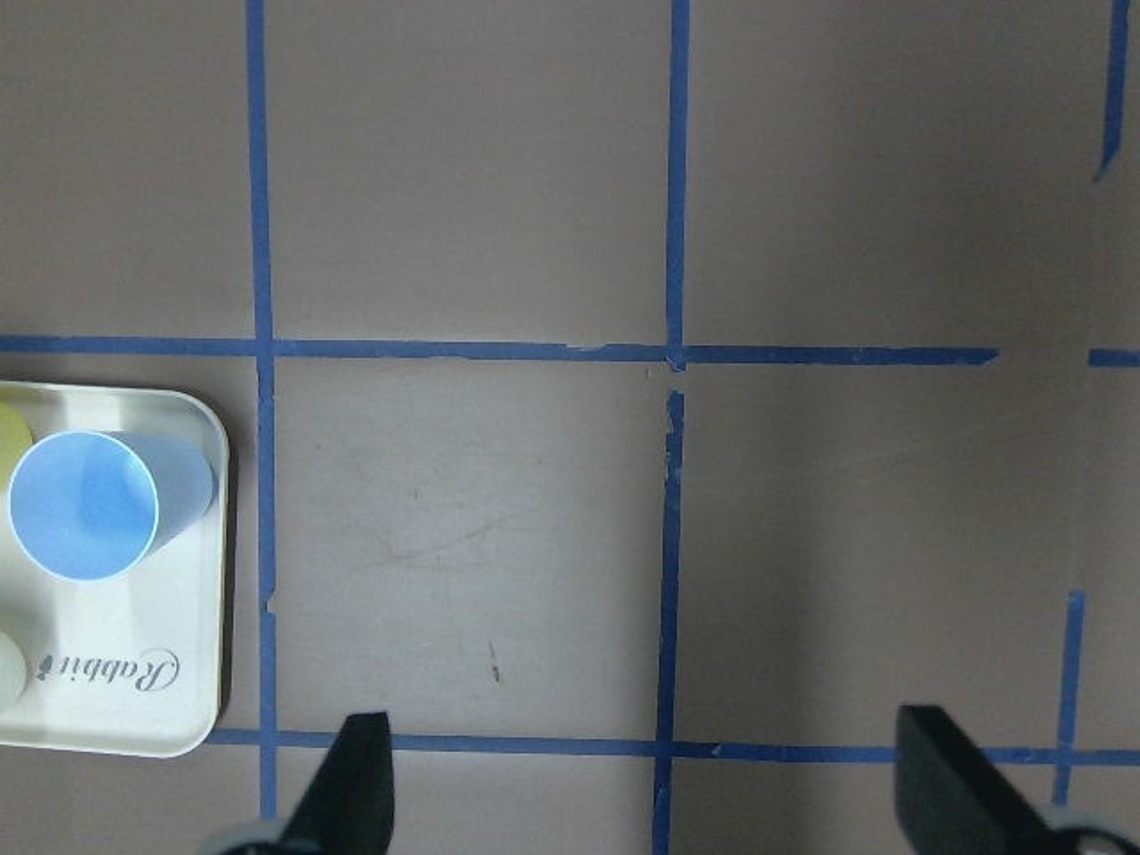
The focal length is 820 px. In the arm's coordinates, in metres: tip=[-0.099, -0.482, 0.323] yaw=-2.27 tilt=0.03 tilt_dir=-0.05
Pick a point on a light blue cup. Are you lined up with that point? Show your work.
Light blue cup: at (97, 499)
Going straight down, the gripper lands at: (606, 482)
Error right in the picture ≈ -0.288 m
Error up in the picture ≈ -0.006 m
Picture right, in the arm's axes = (cos(yaw), sin(yaw)) = (cos(-2.27), sin(-2.27)) = (-0.644, -0.765)
Picture up, in the arm's axes = (-sin(yaw), cos(yaw)) = (0.765, -0.644)
Move = error right * picture right + error up * picture up = -0.288 * (-0.644, -0.765) + (-0.006) * (0.765, -0.644) = (0.181, 0.224) m
Target = tip + move = (-0.099, -0.482) + (0.181, 0.224) = (0.082, -0.258) m
Distance to move = sqrt(0.181^2 + 0.224^2) = 0.288 m
Lined up (within 0.02 m)? 0.288 >= 0.02, so no
